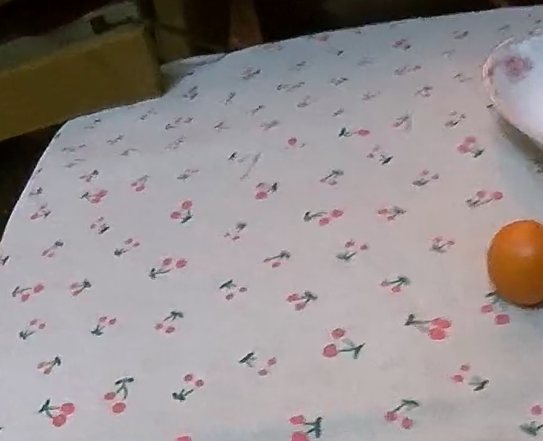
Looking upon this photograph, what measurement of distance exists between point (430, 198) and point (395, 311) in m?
0.076

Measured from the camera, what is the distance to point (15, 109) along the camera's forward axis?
461mm

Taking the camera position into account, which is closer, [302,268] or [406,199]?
[302,268]

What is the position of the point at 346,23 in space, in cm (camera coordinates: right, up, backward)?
(6.2, 18.8, -55.5)

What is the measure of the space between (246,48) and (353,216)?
238 millimetres

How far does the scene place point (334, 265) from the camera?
27.0 cm

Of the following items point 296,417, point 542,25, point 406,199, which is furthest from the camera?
point 542,25

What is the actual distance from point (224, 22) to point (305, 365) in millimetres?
363

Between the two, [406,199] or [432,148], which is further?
[432,148]

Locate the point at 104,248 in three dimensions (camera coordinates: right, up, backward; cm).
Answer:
(-8.8, -1.2, -31.6)

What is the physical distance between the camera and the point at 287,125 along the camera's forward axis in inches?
14.63

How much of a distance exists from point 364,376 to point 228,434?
5.5 cm

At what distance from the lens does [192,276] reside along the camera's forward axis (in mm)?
284

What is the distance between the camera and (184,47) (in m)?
0.485

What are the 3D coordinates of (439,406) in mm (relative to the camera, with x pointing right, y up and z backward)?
(59, -65, -201)

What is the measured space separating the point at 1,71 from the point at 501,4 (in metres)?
0.412

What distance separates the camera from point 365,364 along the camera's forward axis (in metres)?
0.224

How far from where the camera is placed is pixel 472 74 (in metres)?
0.386

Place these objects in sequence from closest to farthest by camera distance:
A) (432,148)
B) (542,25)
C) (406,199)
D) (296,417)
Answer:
(296,417) → (406,199) → (432,148) → (542,25)

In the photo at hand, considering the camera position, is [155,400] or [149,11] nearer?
[155,400]

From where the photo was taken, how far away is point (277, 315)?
25.3cm

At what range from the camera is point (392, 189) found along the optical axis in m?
0.305

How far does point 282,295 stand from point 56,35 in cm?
33.4
